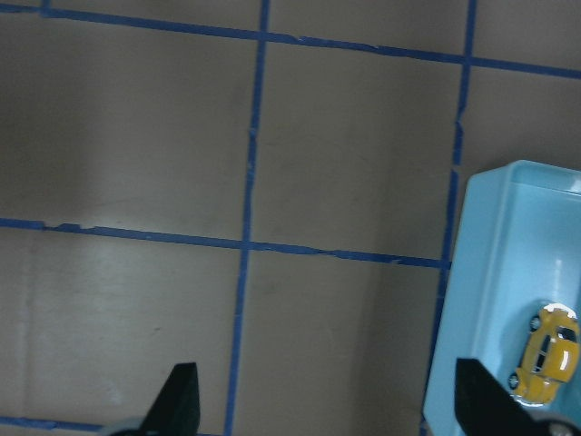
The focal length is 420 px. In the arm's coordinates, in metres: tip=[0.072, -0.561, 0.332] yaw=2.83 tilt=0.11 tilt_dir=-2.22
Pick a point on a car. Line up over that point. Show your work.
Car: at (549, 359)
Where the gripper would land: (293, 264)
Error right in the image ≈ 0.284 m
Error up in the image ≈ -0.108 m
Image right, in the arm's axes = (cos(yaw), sin(yaw)) = (cos(2.83), sin(2.83)) = (-0.952, 0.307)
Image up, in the arm's axes = (-sin(yaw), cos(yaw)) = (-0.307, -0.952)
Move = error right × image right + error up × image up = 0.284 × (-0.952, 0.307) + (-0.108) × (-0.307, -0.952) = (-0.237, 0.190) m
New position = tip + move = (0.072, -0.561) + (-0.237, 0.190) = (-0.165, -0.371) m
Distance to move = √((-0.237)² + 0.190²) = 0.304 m
Lined up before moving (within 0.02 m)? 0.304 ≥ 0.02, so no
